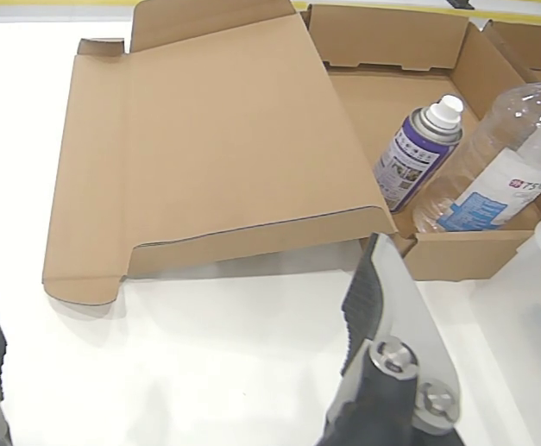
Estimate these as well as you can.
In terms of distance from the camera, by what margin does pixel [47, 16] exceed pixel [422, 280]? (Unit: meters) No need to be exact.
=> 1.46
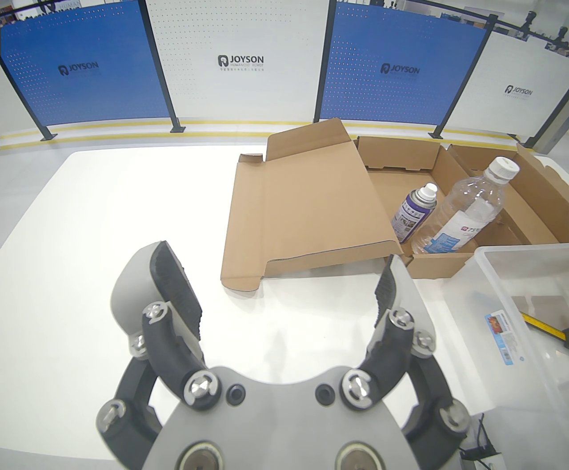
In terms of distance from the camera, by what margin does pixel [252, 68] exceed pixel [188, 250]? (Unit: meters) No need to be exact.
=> 1.46
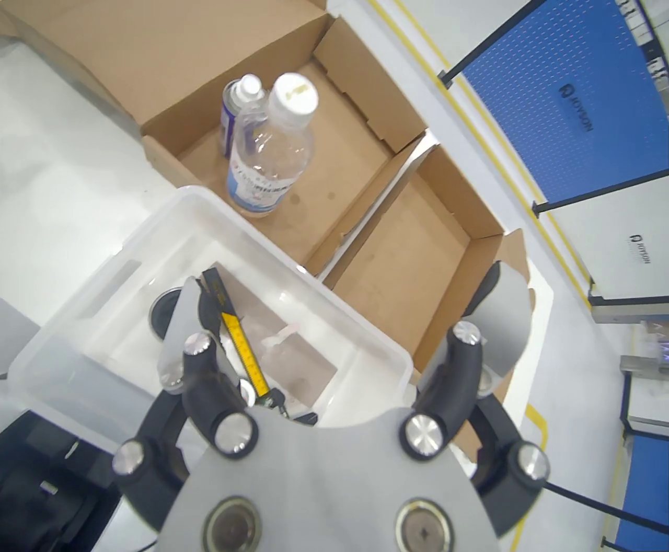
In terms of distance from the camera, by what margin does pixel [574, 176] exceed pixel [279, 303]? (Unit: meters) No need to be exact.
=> 1.51
